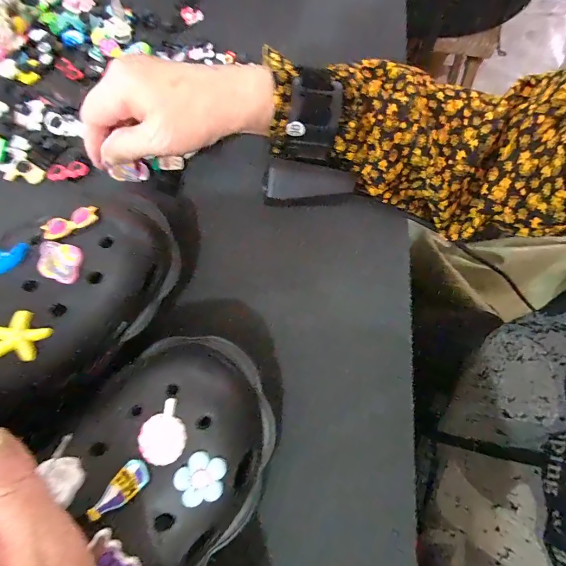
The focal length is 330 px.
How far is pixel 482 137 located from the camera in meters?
0.239

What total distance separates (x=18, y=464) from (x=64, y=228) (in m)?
0.122

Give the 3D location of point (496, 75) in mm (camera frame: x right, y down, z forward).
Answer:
(998, -968, 1560)

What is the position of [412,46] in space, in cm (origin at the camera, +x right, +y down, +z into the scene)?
(31.8, -57.8, 81.8)

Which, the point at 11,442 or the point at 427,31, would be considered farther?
the point at 427,31

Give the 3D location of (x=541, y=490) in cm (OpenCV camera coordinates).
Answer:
(14.0, 11.3, 18.1)

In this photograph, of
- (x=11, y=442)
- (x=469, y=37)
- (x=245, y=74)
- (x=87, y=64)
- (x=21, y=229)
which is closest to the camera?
(x=11, y=442)

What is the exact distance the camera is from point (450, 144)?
0.806ft

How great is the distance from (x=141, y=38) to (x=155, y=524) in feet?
1.391

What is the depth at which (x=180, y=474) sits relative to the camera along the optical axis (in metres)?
0.161

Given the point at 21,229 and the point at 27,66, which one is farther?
the point at 27,66

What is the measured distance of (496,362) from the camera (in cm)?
24.1

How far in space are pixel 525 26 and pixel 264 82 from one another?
2.024 metres

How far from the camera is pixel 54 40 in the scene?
1.173ft

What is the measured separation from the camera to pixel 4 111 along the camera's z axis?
33.4 centimetres

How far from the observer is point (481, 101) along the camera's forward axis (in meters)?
0.249

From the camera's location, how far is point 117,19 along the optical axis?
0.350 m

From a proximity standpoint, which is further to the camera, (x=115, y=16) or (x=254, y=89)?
(x=115, y=16)

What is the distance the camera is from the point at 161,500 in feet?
0.522

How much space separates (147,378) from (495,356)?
9.33 inches

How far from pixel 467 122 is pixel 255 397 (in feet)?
0.805

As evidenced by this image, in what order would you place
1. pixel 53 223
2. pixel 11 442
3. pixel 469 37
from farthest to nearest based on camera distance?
1. pixel 469 37
2. pixel 53 223
3. pixel 11 442
